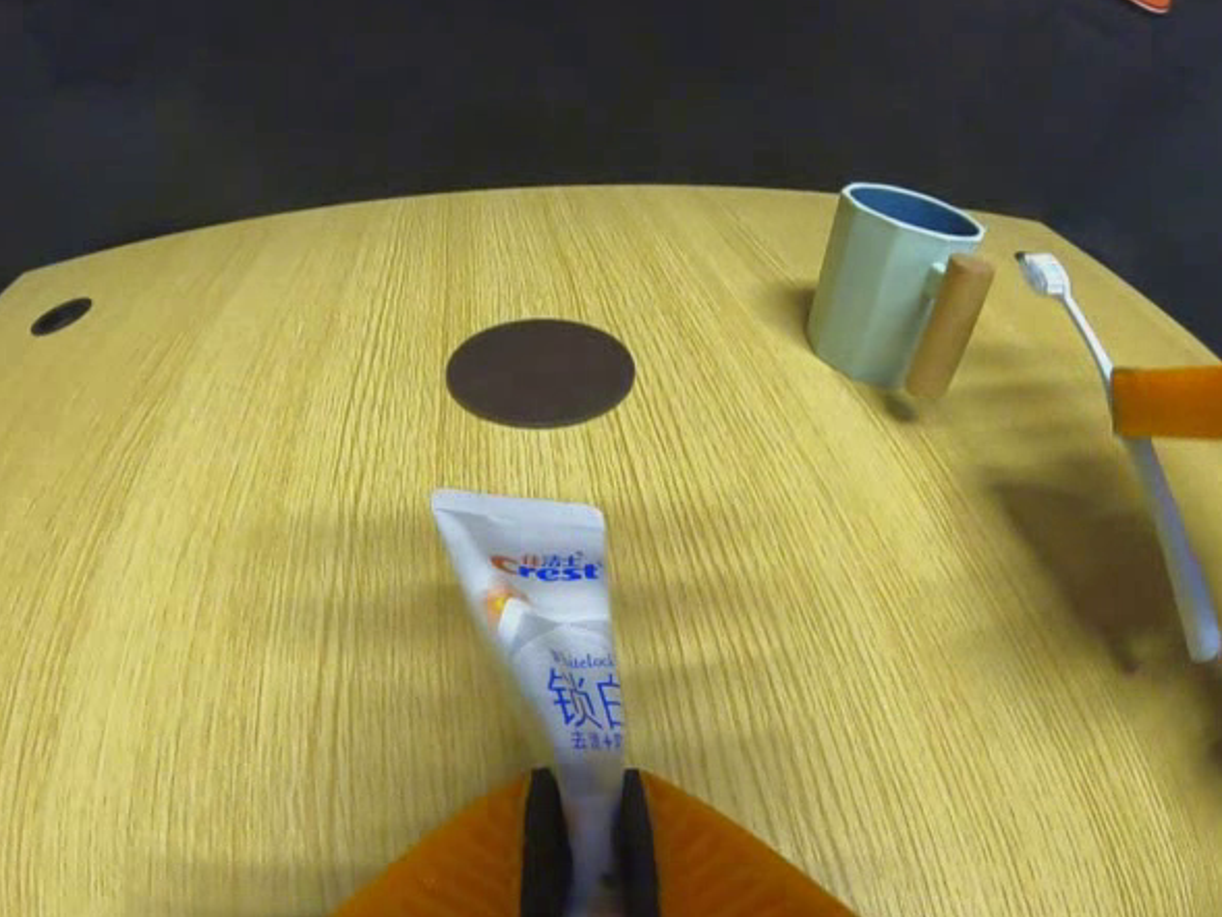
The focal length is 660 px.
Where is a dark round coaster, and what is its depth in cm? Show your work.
Location: (536, 370)
Endpoints: (447, 374), (633, 374)
Apparent size = 633 - 447 = 186 px
Physical size ≈ 9.0 cm
Distance = focal length × physical size / apparent size = 660 × 9.0 / 186 = 31.9 cm
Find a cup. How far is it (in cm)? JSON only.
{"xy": [905, 281], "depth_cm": 26.4}
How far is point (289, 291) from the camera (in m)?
0.38
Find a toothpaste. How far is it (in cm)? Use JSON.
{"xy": [563, 685], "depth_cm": 13.5}
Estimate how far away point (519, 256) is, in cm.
41.8
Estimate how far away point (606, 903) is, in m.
0.10
